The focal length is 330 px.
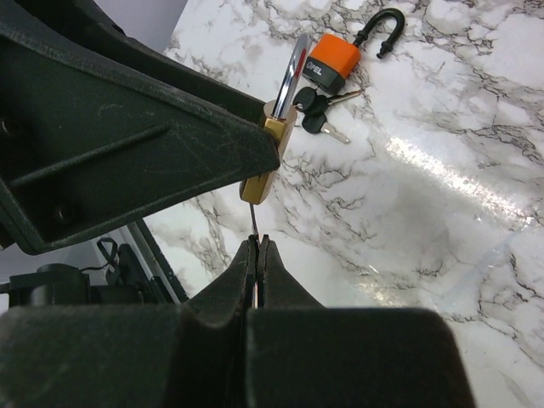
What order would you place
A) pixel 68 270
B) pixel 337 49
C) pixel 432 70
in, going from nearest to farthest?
pixel 432 70 < pixel 337 49 < pixel 68 270

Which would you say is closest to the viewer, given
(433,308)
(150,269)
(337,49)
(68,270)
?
(433,308)

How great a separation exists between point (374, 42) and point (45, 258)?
683 mm

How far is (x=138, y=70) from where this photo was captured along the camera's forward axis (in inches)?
5.21

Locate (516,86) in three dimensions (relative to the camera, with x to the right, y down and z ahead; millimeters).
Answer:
(160, -79, 217)

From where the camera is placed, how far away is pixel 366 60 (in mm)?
290

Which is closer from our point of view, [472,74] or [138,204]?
[138,204]

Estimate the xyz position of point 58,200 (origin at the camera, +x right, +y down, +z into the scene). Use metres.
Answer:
(-0.071, -0.002, 0.109)

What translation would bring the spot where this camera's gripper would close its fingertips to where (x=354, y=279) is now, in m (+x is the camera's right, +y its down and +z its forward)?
(0.070, 0.039, 0.119)

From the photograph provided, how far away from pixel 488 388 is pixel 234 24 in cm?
44.0

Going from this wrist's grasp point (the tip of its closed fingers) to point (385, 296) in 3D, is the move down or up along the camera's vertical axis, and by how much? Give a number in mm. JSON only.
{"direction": "down", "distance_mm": 49}

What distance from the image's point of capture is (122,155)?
0.344ft

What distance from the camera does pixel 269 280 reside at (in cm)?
9.8

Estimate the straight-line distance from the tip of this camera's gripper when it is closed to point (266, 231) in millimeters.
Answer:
184

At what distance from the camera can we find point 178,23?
502mm

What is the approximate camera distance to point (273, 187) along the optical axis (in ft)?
1.10

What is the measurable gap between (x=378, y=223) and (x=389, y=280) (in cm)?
4.4

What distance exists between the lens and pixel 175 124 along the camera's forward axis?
0.10m

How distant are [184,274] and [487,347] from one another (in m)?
0.31

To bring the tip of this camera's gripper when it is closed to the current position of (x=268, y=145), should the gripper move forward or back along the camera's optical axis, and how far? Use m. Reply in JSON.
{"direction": "back", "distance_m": 0.045}

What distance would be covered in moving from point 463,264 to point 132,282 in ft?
1.33

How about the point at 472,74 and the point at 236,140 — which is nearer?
the point at 236,140

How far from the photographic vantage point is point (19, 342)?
32 millimetres

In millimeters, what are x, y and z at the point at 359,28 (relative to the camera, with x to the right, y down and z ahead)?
(77, -160, 300)

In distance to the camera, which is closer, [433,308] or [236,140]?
[236,140]

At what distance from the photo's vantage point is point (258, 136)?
103mm

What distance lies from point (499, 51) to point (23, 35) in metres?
0.27
